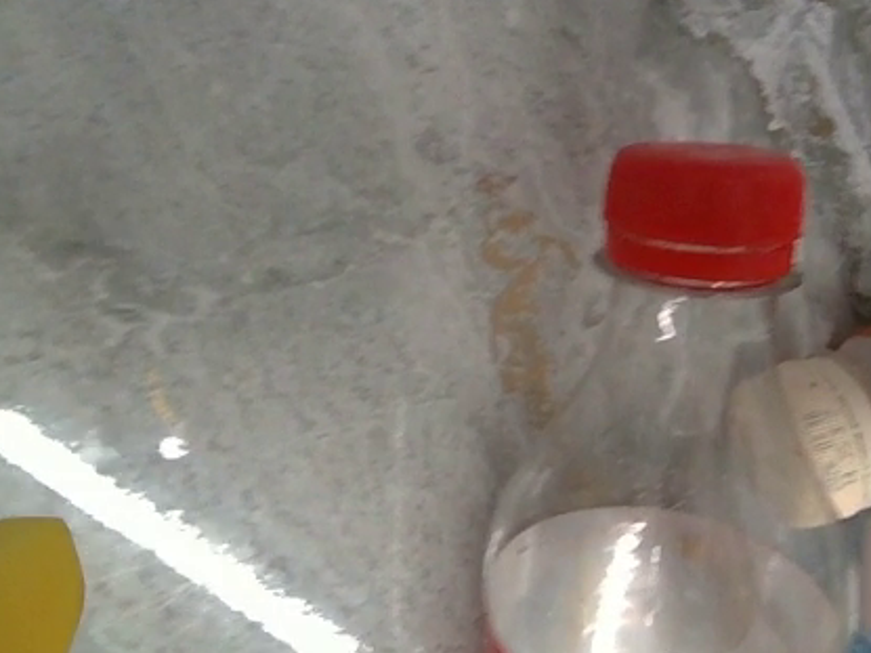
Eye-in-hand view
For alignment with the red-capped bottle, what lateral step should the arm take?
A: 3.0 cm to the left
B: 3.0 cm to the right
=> B
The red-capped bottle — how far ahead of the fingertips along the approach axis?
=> 2.1 cm
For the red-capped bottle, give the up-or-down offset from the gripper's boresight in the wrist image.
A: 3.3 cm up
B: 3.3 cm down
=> B
